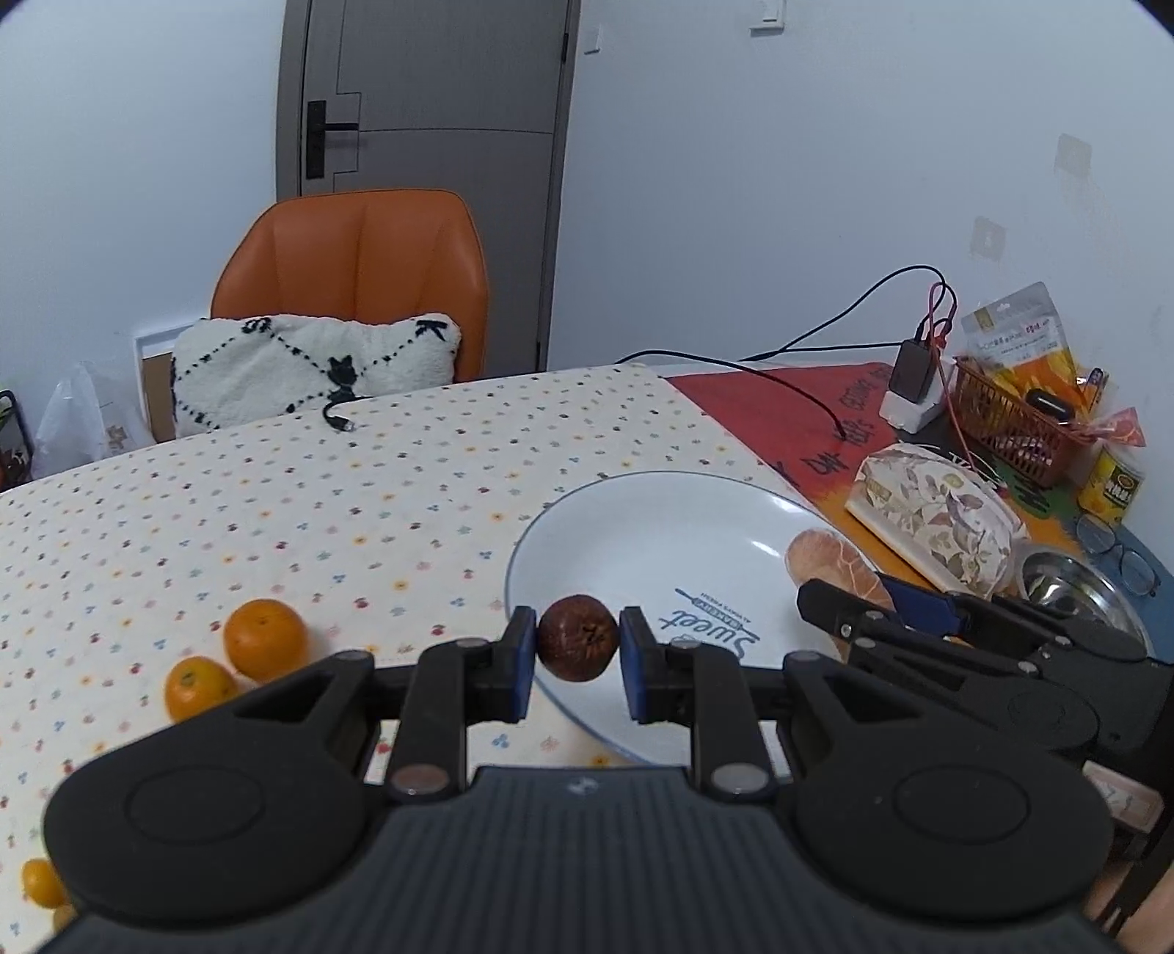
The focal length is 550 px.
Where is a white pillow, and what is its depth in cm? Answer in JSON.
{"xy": [234, 372], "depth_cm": 67.8}
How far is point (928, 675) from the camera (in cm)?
13.3
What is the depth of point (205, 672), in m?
0.19
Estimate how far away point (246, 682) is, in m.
0.23
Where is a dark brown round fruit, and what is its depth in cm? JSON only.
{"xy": [577, 630], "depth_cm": 14.7}
